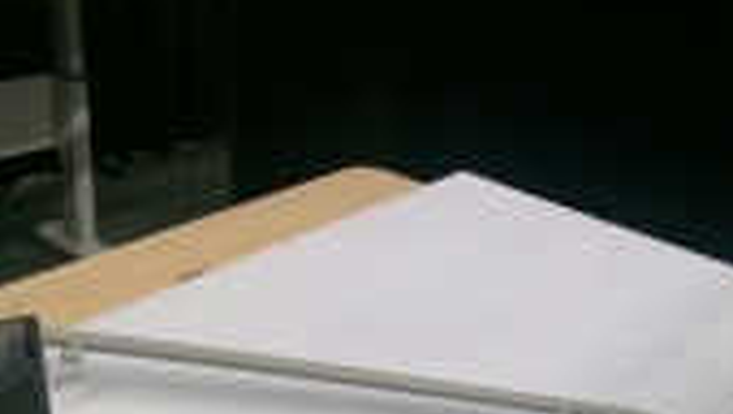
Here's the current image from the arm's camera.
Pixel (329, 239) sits 623mm from the camera.
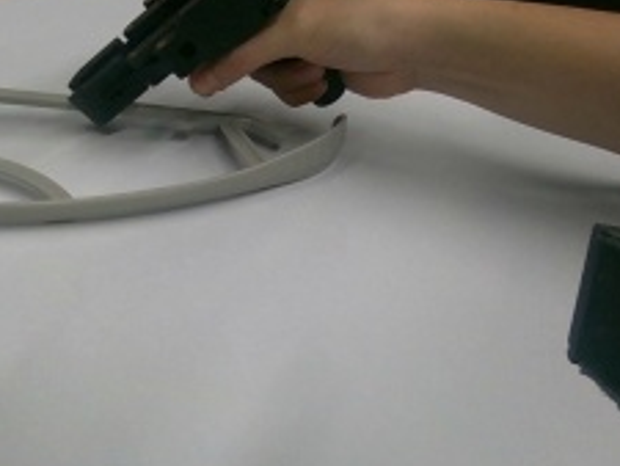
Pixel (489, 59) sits 310mm from the camera.
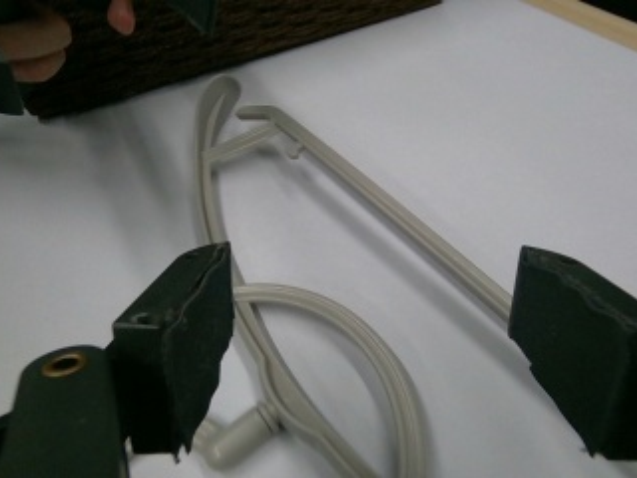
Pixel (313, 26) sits 364mm from the camera.
